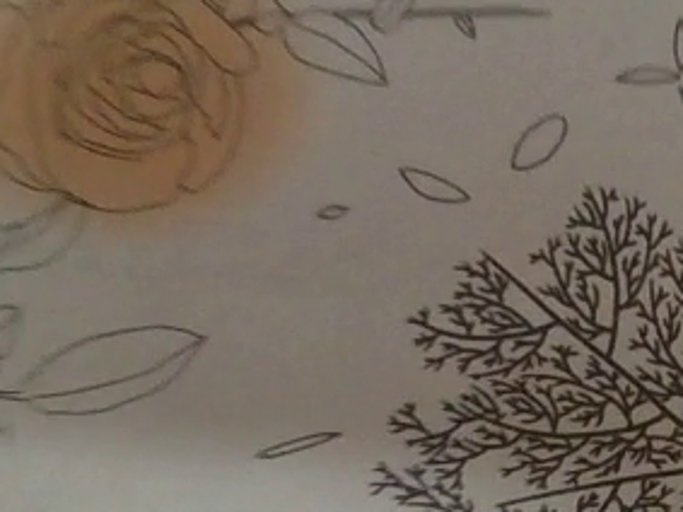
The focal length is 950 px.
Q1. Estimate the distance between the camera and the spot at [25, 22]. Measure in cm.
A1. 9.8

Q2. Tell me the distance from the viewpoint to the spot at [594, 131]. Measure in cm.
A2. 10.4

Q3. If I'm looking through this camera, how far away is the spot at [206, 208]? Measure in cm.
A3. 10.2

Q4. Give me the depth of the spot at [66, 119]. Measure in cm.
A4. 10.0

